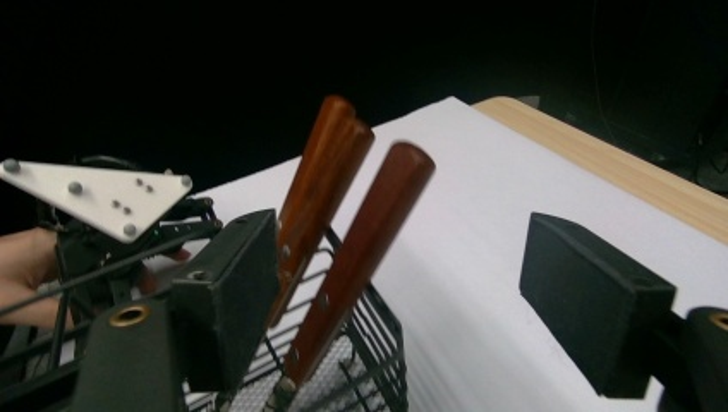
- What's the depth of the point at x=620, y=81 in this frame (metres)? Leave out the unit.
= 1.29
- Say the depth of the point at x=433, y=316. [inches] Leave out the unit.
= 11
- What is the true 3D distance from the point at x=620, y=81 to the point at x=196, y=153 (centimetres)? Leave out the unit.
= 141
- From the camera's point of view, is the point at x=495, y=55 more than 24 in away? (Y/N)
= Y
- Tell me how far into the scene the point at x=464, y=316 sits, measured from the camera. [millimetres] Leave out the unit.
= 279
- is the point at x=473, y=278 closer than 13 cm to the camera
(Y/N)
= N
